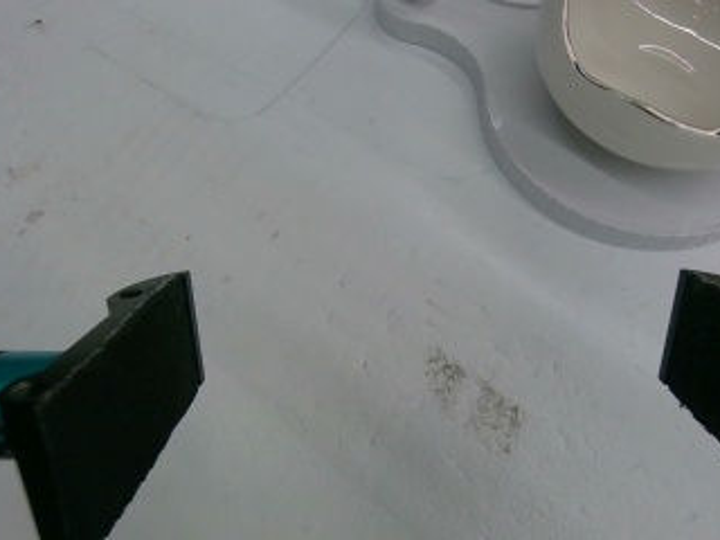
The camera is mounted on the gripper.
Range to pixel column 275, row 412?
0.218 m
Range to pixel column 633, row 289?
0.235 m
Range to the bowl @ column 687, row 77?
0.260 m
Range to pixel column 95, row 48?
0.303 m
